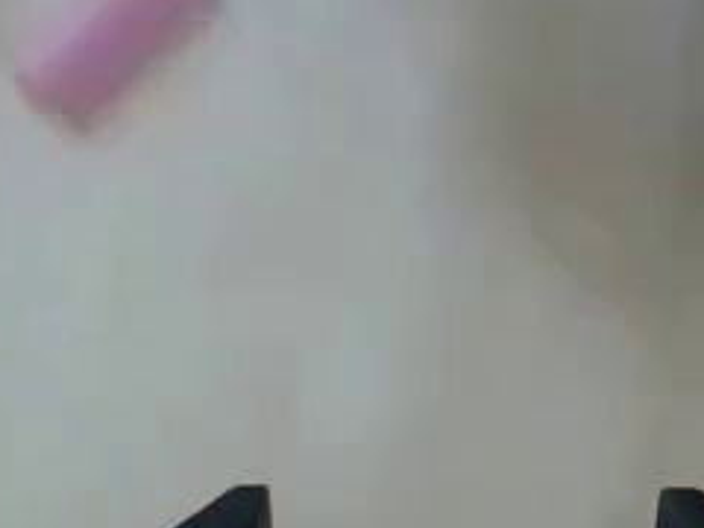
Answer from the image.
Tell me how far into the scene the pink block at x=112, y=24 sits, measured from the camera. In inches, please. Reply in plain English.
Seen from the camera, the pink block at x=112, y=24 lies at a depth of 12.8in.
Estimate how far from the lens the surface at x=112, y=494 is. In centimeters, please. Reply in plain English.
From the viewpoint of this photo, the surface at x=112, y=494 is 27.3cm away.
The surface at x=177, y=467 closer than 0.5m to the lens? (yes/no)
yes
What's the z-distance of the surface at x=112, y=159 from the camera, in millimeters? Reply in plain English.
The surface at x=112, y=159 has a depth from the camera of 319mm.
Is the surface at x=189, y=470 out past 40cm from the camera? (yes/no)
no
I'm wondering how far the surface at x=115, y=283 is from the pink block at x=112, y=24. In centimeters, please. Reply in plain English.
The actual distance between the pink block at x=112, y=24 and the surface at x=115, y=283 is close to 8.8cm.
